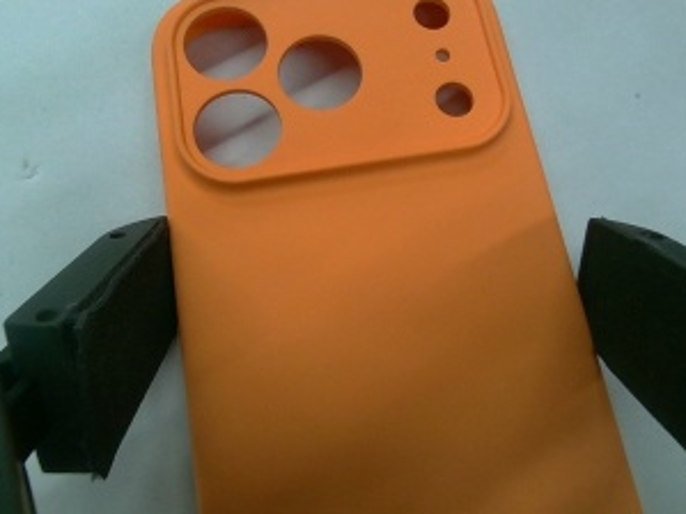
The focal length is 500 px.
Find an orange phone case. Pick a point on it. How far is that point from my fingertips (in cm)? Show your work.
Where the fingertips would meet: at (367, 247), depth ≈ 11.2 cm
Orange phone case: at (395, 382), depth ≈ 8.2 cm
Ahead = object depth - fingertip depth = 8.2 - 11.2 = -3.0 cm
Right of the fingertips ≈ 0.2 cm
Down from the fingertips ≈ 2.2 cm
Straight-line distance = sqrt(ahead^2 + right^2 + down^2) = sqrt((-3.0)^2 + 0.2^2 + 2.2^2) = 3.7 cm
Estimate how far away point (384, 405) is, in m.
0.081
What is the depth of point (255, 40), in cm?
10.7
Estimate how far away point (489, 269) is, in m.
0.087
